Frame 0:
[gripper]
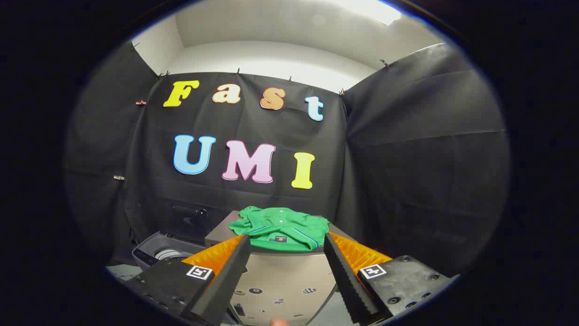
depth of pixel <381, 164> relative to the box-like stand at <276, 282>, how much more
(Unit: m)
~0.539 m
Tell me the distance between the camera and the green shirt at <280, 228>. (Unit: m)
~0.387 m
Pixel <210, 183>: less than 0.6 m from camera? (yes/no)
no
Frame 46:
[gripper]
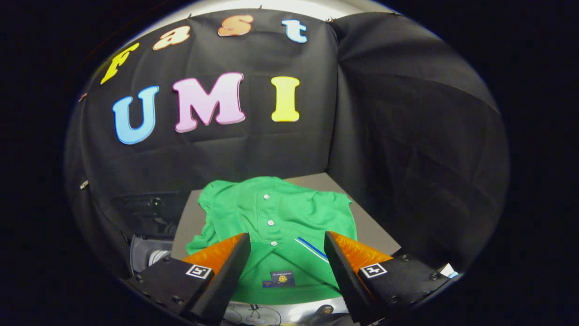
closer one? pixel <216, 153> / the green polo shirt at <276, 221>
the green polo shirt at <276, 221>
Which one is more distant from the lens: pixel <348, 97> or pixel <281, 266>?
pixel <348, 97>
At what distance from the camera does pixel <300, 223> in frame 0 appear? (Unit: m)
~0.428 m
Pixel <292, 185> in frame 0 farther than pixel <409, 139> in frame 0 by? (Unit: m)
~0.513 m
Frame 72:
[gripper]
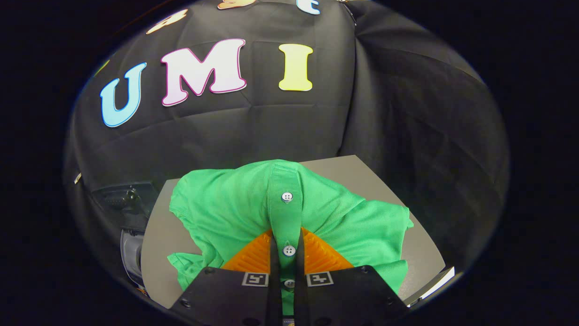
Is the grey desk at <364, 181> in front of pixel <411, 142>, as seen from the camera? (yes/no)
yes
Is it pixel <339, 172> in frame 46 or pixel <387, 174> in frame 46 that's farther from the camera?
pixel <339, 172> in frame 46
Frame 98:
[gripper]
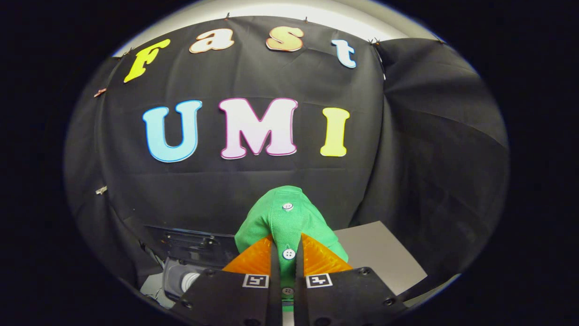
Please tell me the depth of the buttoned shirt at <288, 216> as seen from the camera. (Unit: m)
~0.128 m
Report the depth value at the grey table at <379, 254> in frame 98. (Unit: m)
~0.271 m
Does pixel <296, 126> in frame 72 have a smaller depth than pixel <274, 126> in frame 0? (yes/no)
yes
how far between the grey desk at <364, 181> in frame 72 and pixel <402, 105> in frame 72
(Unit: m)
~0.553 m
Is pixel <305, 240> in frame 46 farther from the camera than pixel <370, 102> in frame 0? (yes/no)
no
